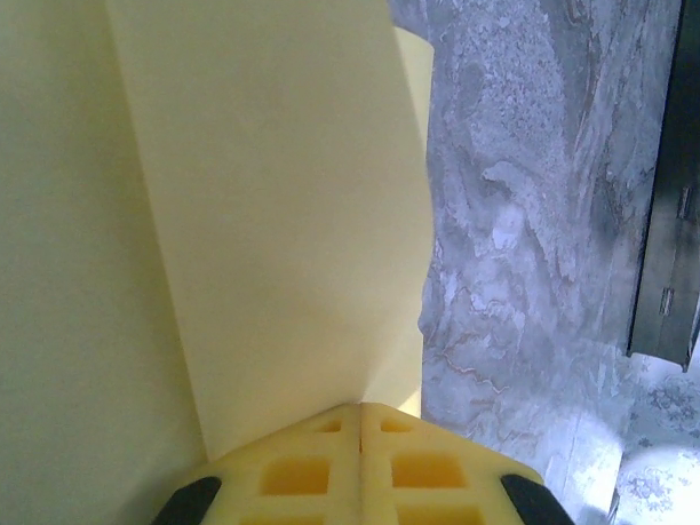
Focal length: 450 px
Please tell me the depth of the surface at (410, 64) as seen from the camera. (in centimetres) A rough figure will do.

roughly 9 cm

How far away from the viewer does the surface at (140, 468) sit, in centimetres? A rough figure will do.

roughly 6 cm

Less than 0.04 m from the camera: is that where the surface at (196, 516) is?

no

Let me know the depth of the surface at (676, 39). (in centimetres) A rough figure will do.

roughly 30 cm

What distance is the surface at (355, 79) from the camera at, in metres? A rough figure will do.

roughly 0.08 m

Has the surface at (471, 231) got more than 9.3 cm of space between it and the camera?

yes

